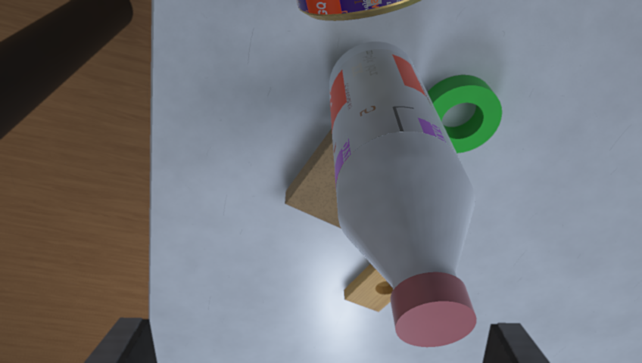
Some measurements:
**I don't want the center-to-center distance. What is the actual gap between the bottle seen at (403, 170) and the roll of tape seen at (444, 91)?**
Roughly 9 mm.

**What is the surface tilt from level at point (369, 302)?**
Roughly 0 deg.

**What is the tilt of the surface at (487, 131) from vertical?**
Roughly 90 deg.

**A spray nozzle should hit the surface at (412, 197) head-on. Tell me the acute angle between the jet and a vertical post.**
Roughly 64 deg.

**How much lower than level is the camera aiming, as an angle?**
Roughly 52 deg.

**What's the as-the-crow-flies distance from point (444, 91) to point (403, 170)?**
Roughly 149 mm.

